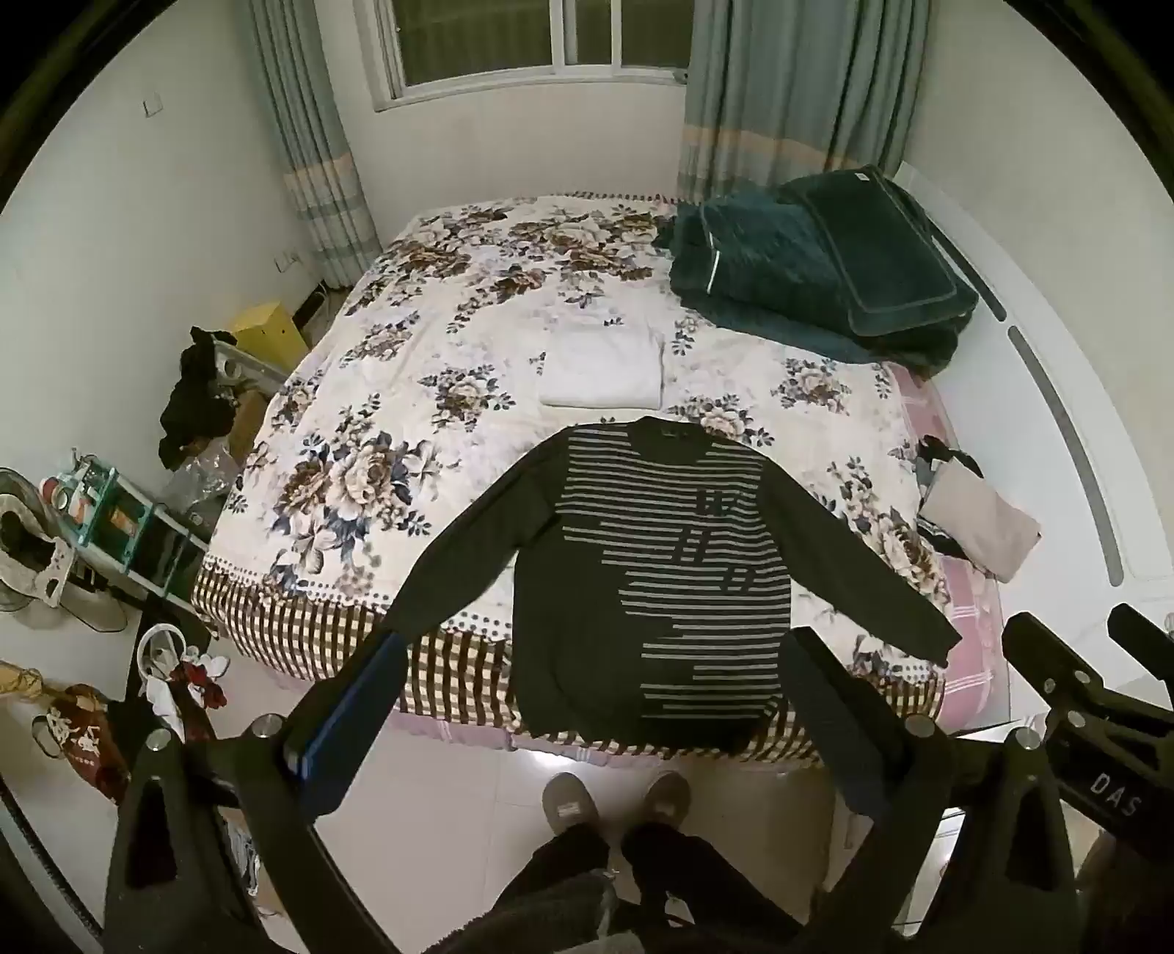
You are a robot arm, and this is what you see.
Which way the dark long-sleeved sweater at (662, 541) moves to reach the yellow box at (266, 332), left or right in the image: left.
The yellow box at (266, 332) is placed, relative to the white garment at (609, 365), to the left in this shot.
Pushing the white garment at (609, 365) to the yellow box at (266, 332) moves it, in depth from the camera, farther
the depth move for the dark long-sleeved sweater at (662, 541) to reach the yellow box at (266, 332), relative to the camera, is farther
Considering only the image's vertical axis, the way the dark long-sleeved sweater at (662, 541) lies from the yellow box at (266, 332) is down.
